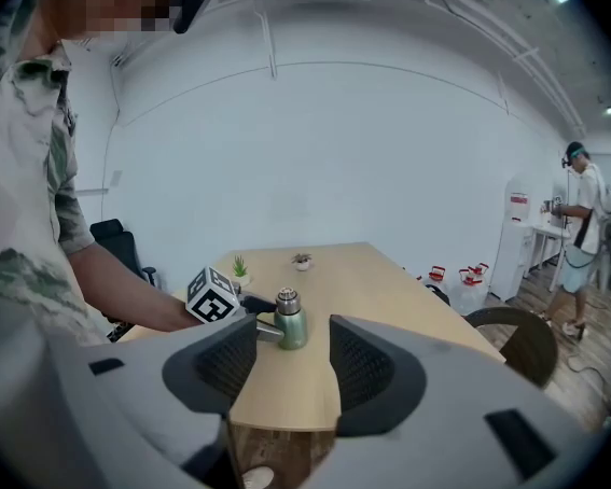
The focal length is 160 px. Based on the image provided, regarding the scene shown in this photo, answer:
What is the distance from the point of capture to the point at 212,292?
0.23 metres

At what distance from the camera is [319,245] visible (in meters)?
1.23

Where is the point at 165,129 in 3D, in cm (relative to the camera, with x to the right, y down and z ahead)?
(-124.2, -103.9, 96.5)

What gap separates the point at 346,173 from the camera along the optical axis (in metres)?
1.11

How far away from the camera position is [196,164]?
1.07m

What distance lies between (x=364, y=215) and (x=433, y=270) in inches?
31.12

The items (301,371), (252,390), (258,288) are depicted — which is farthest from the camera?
(258,288)

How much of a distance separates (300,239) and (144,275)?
1679 millimetres

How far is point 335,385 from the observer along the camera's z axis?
26.2 centimetres

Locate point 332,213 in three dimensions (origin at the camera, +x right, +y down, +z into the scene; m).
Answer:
(0.199, -0.225, 1.177)

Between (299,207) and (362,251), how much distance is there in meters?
0.54

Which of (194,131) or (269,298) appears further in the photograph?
(194,131)

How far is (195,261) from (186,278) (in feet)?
0.78

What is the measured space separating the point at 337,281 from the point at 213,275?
0.51 m

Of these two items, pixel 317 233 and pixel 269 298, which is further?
pixel 317 233

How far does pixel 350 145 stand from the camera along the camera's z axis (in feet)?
3.46

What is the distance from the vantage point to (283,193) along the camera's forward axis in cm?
113.8

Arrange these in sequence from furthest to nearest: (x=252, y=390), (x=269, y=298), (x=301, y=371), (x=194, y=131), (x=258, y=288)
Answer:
(x=194, y=131)
(x=258, y=288)
(x=269, y=298)
(x=301, y=371)
(x=252, y=390)

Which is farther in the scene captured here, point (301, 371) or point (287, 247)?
point (287, 247)

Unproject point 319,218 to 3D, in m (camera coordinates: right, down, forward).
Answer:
(0.104, -0.194, 1.183)

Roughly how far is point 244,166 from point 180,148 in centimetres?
64.4

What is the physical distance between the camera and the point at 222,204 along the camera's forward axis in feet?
3.78

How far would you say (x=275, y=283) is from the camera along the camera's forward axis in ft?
2.20
